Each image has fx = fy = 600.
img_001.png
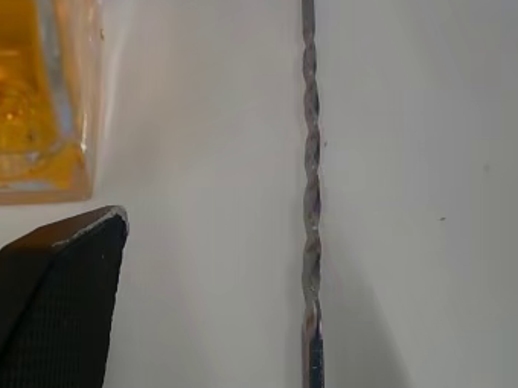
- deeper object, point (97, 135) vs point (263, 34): point (263, 34)
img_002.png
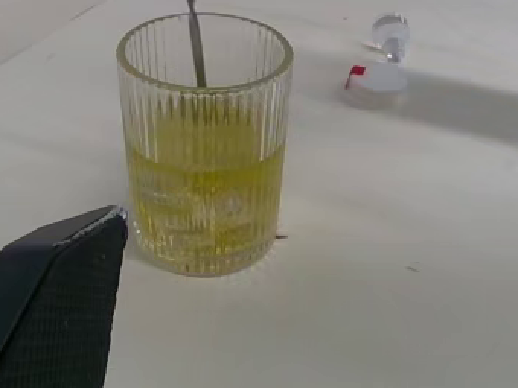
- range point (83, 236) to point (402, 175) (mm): 267
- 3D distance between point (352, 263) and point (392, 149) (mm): 98
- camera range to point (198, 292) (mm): 260
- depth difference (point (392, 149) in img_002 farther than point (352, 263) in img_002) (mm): 71
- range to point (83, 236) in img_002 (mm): 83
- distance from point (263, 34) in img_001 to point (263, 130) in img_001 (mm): 49
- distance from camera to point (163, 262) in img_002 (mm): 267
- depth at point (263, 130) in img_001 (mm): 204
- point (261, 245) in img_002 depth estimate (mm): 271
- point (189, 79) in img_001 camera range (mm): 215
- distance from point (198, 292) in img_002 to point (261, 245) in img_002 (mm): 34
